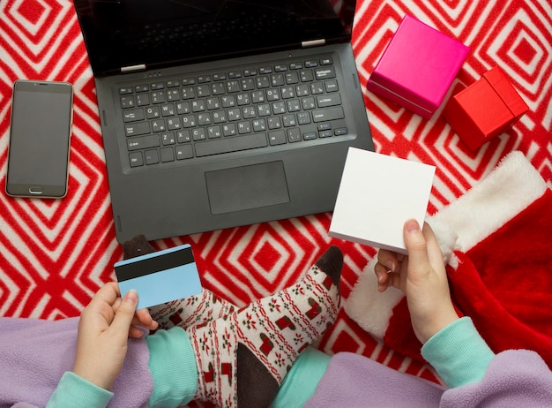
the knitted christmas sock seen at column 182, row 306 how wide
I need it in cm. 7.3 cm.
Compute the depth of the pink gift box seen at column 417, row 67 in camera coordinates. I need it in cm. 102.1 cm.
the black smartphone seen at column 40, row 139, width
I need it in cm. 7.5 cm.
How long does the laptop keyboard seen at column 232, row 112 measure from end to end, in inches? 10.4 in.
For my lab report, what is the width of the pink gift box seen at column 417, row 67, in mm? 92 mm.
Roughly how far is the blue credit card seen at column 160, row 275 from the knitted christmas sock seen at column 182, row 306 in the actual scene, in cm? 12.1 cm.
